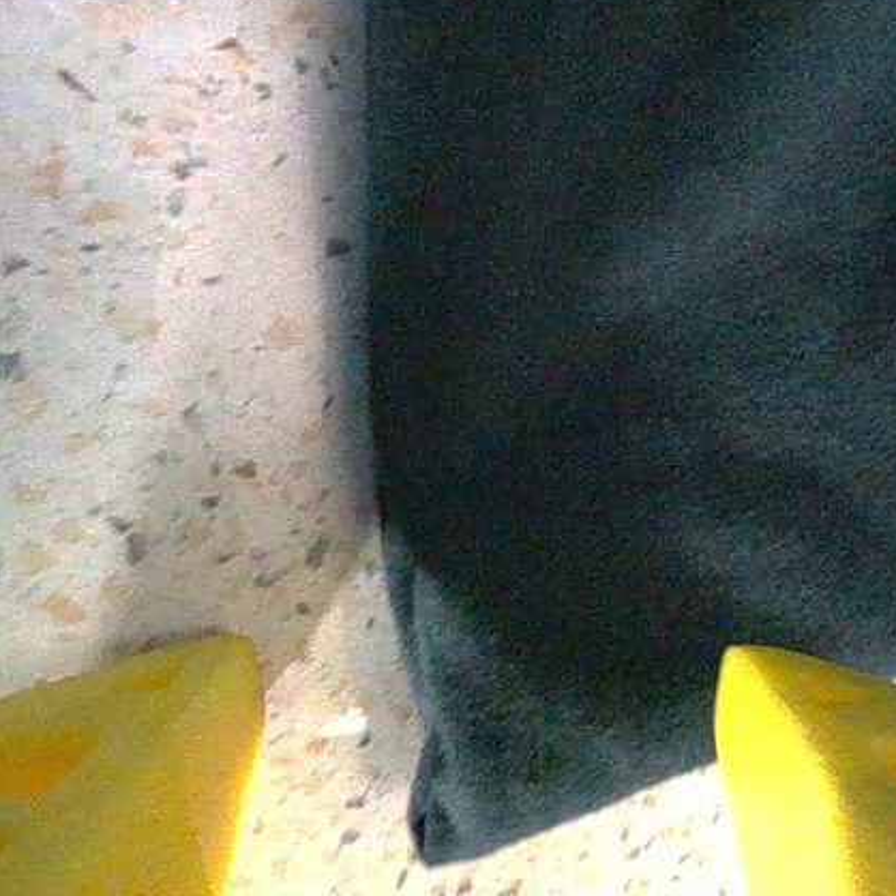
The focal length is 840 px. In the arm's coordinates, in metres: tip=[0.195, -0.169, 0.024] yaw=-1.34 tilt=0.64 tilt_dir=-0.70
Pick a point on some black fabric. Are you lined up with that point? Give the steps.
Black fabric: pixel (768, 221)
Spot straight below the gripper: (450, 657)
Error right in the image ~ 0.048 m
Error up in the image ~ 0.054 m
Image right, in the arm's axes = (cos(yaw), sin(yaw)) = (cos(-1.34), sin(-1.34)) = (0.229, -0.973)
Image up, in the arm's axes = (-sin(yaw), cos(yaw)) = (0.973, 0.229)
Move = error right * image right + error up * image up = 0.048 * (0.229, -0.973) + 0.054 * (0.973, 0.229) = (0.064, -0.034) m
Goal = tip + move = (0.195, -0.169) + (0.064, -0.034) = (0.259, -0.203) m
Distance to move = sqrt(0.064**2 + (-0.034)**2) = 0.072 m
Lined up (within 0.02 m)? 0.072 >= 0.02, so no
